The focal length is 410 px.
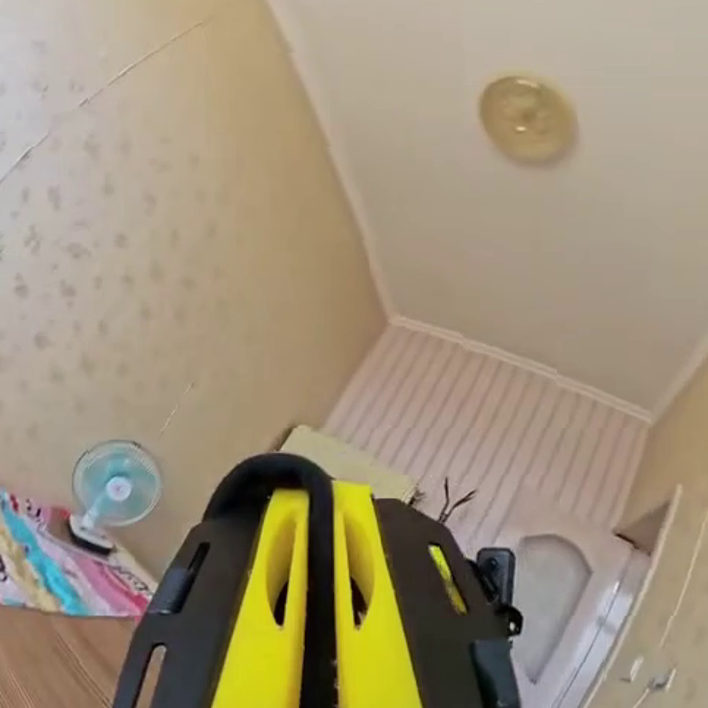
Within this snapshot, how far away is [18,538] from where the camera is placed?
0.929m

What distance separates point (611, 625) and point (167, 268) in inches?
115.29

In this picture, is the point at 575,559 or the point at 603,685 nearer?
the point at 603,685

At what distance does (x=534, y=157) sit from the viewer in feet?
5.812

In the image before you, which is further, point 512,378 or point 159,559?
point 512,378

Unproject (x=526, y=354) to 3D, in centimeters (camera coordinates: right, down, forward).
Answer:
(124.1, -5.3, 290.8)

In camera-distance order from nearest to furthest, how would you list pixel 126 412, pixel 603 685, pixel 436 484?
pixel 603 685 → pixel 126 412 → pixel 436 484

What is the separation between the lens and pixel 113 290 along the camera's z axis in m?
1.477

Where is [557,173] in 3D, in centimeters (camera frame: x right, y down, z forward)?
(91.6, -88.5, 177.0)

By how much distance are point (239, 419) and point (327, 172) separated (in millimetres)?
1492

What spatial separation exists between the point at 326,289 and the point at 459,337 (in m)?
1.142

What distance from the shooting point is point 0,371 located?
1.128 m

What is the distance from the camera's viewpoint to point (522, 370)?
294.5cm

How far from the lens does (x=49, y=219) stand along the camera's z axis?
1.194 metres

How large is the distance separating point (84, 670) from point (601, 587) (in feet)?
8.373

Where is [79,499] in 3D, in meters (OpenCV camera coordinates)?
(-1.042, 0.479, 1.280)

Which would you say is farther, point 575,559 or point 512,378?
point 512,378

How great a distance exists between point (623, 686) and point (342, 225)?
2686 millimetres

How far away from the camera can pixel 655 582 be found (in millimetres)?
1157

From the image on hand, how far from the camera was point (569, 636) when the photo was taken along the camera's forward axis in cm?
178.3

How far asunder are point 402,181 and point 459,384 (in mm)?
1424

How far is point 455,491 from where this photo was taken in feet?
7.976

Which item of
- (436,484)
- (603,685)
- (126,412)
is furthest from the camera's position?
(436,484)
